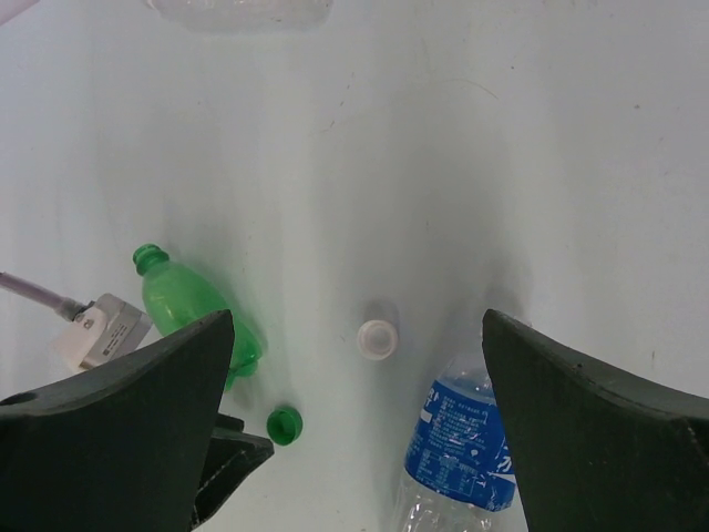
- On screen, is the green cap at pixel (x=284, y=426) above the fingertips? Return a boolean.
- False.
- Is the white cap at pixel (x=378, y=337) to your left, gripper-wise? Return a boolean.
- False
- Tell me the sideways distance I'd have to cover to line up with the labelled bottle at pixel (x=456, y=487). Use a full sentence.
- With respect to the gripper tips, the lateral displacement of the labelled bottle at pixel (x=456, y=487) is 62 mm right.
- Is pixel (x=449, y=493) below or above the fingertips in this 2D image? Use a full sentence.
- In the 2D image, pixel (x=449, y=493) is below the fingertips.
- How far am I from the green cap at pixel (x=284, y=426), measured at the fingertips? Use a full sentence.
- The gap between the jaw tips and the green cap at pixel (x=284, y=426) is about 266 mm.
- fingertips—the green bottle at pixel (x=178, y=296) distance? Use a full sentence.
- The separation between the fingertips and the green bottle at pixel (x=178, y=296) measures 271 mm.
